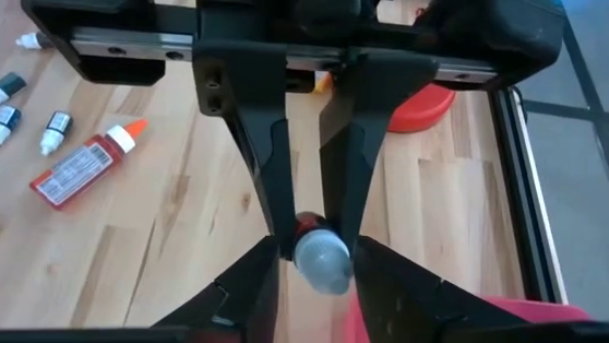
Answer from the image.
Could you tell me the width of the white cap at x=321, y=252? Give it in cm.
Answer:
I'd put it at 2.1 centimetres.
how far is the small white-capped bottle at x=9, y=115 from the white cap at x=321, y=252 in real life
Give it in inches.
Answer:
About 15.8 inches.
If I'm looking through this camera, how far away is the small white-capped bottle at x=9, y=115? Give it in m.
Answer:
The depth is 0.360 metres.
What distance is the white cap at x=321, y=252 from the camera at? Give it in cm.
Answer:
Maybe 11.1 centimetres.
